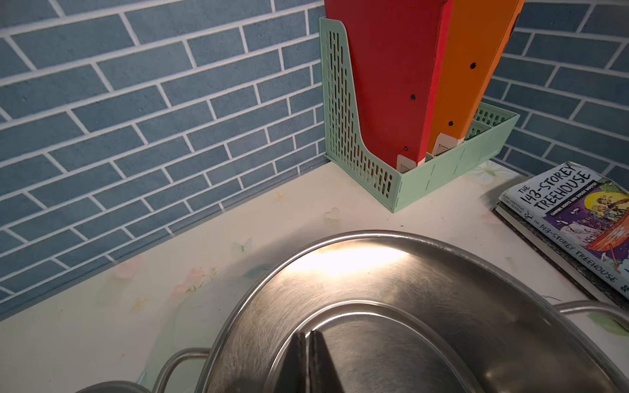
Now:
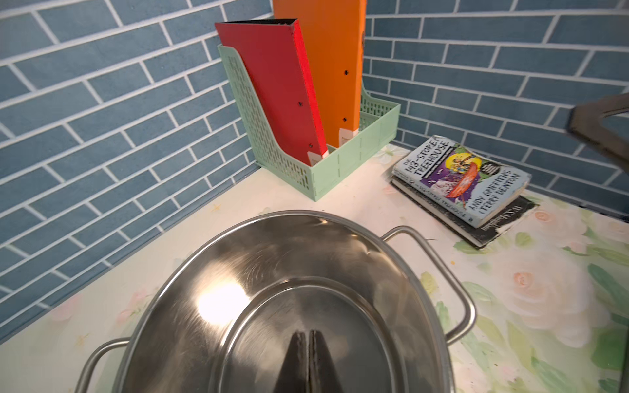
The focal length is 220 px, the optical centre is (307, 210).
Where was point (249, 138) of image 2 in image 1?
[325, 127]
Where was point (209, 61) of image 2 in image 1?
[307, 35]
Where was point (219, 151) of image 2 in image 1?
[293, 137]
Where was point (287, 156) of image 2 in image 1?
[371, 156]
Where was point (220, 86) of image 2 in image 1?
[311, 66]
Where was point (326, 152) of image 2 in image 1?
[423, 160]
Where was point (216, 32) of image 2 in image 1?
[322, 2]
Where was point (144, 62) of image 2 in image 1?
[244, 27]
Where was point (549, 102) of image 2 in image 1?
out of view
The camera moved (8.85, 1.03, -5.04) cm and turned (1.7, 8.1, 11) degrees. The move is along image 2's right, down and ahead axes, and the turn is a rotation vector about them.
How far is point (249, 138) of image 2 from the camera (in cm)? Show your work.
In image 1: (325, 127)
Lens distortion: small
Corrected for the turn = (325, 127) rotated by (-1.7, -8.1, -11) degrees = (279, 135)
Parallax in x = 279 − 249 = 30 px
Pixels from centre = 279 − 307 = -28 px
Depth = (focal length × move right − pixels from centre × move ahead) / parallax = (220 × 8.85 − (-28) × (-5.04)) / 30 = (1947 − 141.12) / 30 = 1805.88 / 30 = 60.2 cm
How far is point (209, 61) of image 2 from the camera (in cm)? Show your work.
In image 1: (307, 35)
Lens distortion: small, but non-square pixels can throw off triangulation
Depth ≈ 46.6 cm
